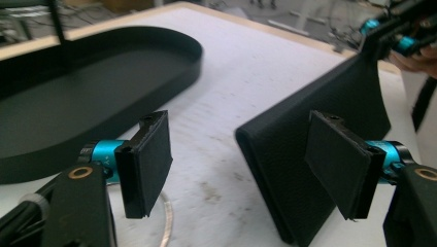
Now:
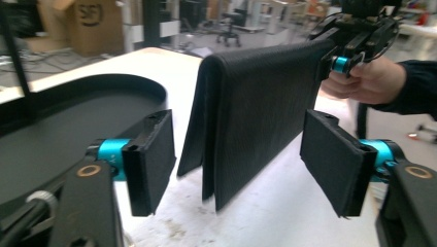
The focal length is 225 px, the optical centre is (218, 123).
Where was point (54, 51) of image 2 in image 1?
[85, 6]
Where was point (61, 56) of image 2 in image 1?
[92, 11]
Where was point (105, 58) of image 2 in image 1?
[136, 12]
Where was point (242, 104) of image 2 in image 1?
moved
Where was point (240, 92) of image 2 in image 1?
moved
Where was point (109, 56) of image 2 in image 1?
[139, 11]
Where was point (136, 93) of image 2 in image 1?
[170, 48]
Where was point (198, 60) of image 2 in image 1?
[234, 17]
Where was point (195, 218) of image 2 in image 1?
[230, 184]
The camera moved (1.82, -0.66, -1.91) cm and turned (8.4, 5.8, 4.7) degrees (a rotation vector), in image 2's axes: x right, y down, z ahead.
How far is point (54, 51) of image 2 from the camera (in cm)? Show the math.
Match in image 1: (85, 6)
Lens distortion: small
Corrected for the turn = (85, 6) rotated by (-8.4, -5.8, -4.7) degrees = (54, 51)
Shift in x = 54 - 54 = 0 px, too small to triangulate
Depth by eye ~ 229.0 cm
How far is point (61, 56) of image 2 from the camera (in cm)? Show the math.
Match in image 1: (92, 11)
Lens distortion: small
Corrected for the turn = (92, 11) rotated by (-8.4, -5.8, -4.7) degrees = (61, 55)
Shift in y = 55 - 56 = -1 px, too small to triangulate
Depth by eye ~ 220.6 cm
